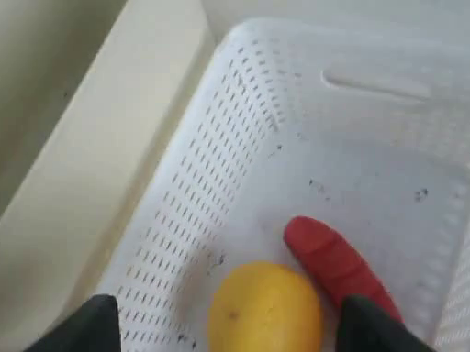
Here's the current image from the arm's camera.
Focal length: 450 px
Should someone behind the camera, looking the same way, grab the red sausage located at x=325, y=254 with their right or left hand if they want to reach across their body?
left

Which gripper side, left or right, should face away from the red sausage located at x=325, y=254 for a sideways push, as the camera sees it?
left

